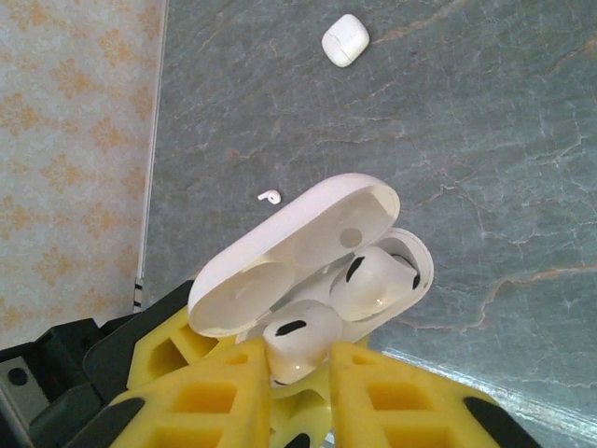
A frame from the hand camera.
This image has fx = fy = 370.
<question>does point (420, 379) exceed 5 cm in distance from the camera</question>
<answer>yes</answer>
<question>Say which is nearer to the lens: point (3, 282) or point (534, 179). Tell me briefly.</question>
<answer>Looks like point (534, 179).</answer>
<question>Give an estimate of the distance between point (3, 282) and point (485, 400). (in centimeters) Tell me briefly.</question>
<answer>Around 63.1 cm.</answer>
